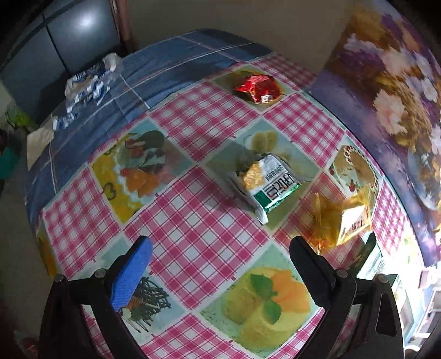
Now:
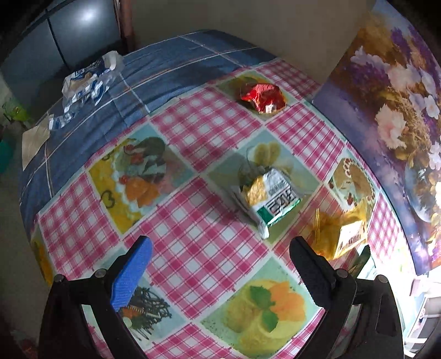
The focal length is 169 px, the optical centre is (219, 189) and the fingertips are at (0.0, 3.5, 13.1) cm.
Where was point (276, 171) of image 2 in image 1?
[273, 157]
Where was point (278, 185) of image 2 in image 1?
[275, 170]
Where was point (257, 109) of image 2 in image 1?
[253, 100]
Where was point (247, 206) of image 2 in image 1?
[244, 191]
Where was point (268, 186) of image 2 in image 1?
[265, 171]
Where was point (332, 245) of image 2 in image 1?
[334, 231]
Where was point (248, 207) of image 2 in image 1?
[245, 192]
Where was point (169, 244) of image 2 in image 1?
[168, 232]
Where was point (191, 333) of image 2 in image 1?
[191, 325]
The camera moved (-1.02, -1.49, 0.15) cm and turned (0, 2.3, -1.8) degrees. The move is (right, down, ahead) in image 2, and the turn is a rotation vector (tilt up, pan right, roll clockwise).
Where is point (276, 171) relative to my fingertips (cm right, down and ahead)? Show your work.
In image 1: (273, 157)
Lens distortion: too large to triangulate
Estimated depth ≈ 18.5 cm
Right of the camera ≈ 6.5 cm
Down from the camera ≈ -2.0 cm
From the fingertips = (right, down, depth) - fingertips = (6.5, -2.0, 18.5) - (0.0, 3.5, 13.1) = (6.5, -5.5, 5.4) cm
Would closing now pinch that exact spot? no
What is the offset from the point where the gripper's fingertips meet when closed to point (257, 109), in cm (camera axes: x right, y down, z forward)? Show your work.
In image 1: (253, 100)
Lens distortion: too large to triangulate
Estimated depth ≈ 23.3 cm
Right of the camera ≈ 5.7 cm
Down from the camera ≈ -12.1 cm
From the fingertips = (right, down, depth) - fingertips = (5.7, -12.1, 23.3) - (0.0, 3.5, 13.1) = (5.7, -15.6, 10.2) cm
Would closing now pinch that exact spot? no
